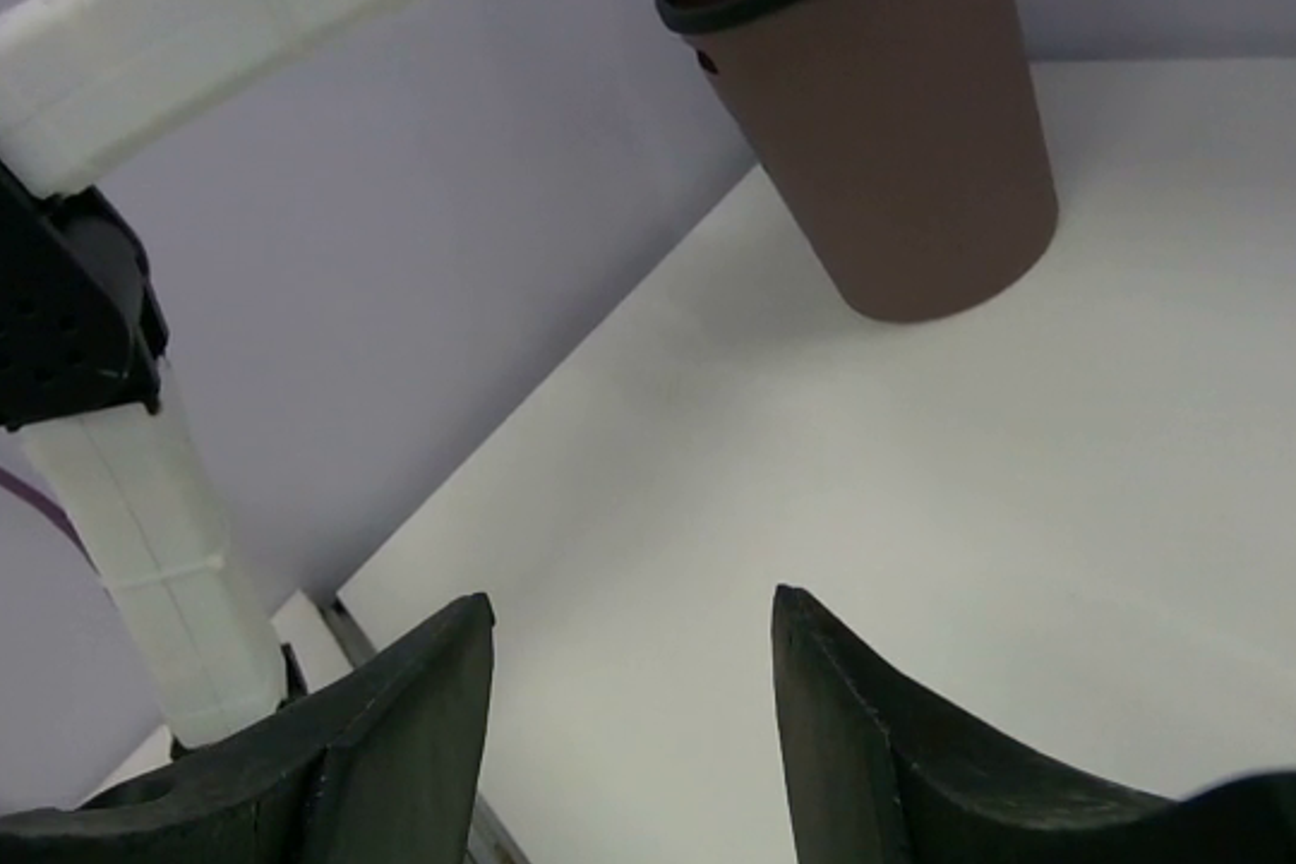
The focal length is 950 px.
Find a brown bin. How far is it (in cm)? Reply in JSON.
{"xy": [865, 63], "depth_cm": 49.4}
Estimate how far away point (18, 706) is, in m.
0.743
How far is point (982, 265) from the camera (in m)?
0.590
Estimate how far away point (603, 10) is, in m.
0.789
